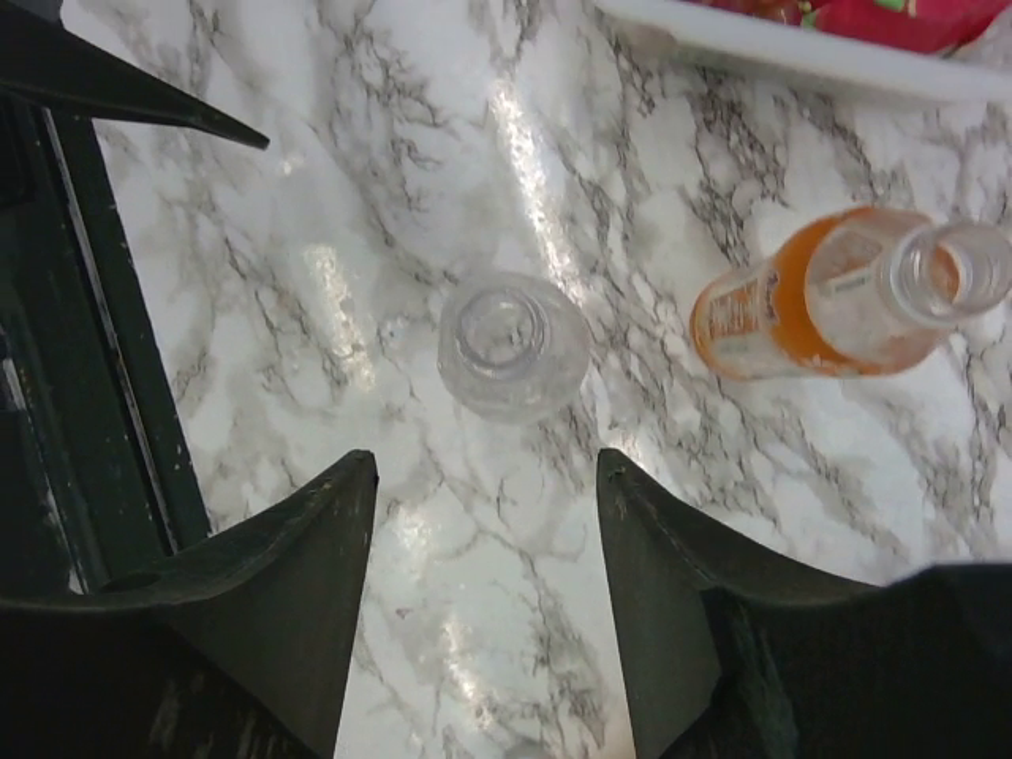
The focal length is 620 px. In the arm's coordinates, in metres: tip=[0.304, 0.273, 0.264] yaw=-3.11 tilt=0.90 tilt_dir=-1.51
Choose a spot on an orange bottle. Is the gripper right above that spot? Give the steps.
Orange bottle: pixel (859, 296)
Going straight down, the gripper lands at: (518, 422)
Gap right in the picture ≈ 0.119 m
Gap up in the picture ≈ 0.047 m
Picture right, in the arm's axes = (cos(yaw), sin(yaw)) = (cos(-3.11), sin(-3.11)) = (-1.000, -0.032)
Picture up, in the arm's axes = (-sin(yaw), cos(yaw)) = (0.032, -1.000)
Move = gap right · picture right + gap up · picture up = 0.119 · (-1.000, -0.032) + 0.047 · (0.032, -1.000) = (-0.117, -0.051) m
Goal = tip + move = (0.304, 0.273) + (-0.117, -0.051) = (0.187, 0.222) m
Length of the move = √((-0.117)² + (-0.051)²) = 0.128 m
Lined up (within 0.02 m)? 0.128 ≥ 0.02, so no
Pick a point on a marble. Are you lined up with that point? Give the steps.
Marble: pixel (454, 138)
Going straight down, the gripper lands at: (518, 422)
Gap right in the picture ≈ -0.039 m
Gap up in the picture ≈ 0.183 m
Picture right, in the arm's axes = (cos(yaw), sin(yaw)) = (cos(-3.11), sin(-3.11)) = (-1.000, -0.032)
Picture up, in the arm's axes = (-sin(yaw), cos(yaw)) = (0.032, -1.000)
Move = gap right · picture right + gap up · picture up = -0.039 · (-1.000, -0.032) + 0.183 · (0.032, -1.000) = (0.045, -0.182) m
Goal = tip + move = (0.304, 0.273) + (0.045, -0.182) = (0.349, 0.091) m
Length of the move = √(0.045² + (-0.182)²) = 0.187 m
Lined up (within 0.02 m)? 0.187 ≥ 0.02, so no
